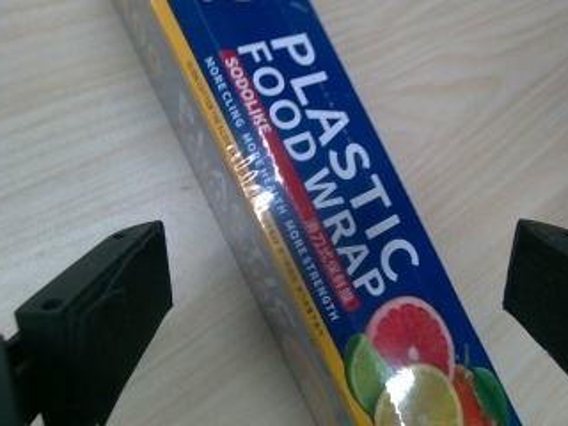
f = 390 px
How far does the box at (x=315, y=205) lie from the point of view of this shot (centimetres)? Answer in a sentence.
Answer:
The estimated depth of the box at (x=315, y=205) from the camera is 11.4 cm.
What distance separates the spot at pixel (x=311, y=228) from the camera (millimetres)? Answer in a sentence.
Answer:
The spot at pixel (x=311, y=228) sits 112 mm from the camera.
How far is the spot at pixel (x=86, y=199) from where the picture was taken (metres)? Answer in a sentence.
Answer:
The range from the camera to the spot at pixel (x=86, y=199) is 0.148 m.
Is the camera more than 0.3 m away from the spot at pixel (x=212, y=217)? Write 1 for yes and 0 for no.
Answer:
0
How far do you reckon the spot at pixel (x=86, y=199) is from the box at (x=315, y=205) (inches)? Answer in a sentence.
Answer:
As the crow flies, the spot at pixel (x=86, y=199) to the box at (x=315, y=205) is 3.6 in.
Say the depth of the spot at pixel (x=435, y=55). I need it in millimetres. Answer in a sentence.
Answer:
Along the camera's viewing axis, the spot at pixel (x=435, y=55) is 203 mm out.
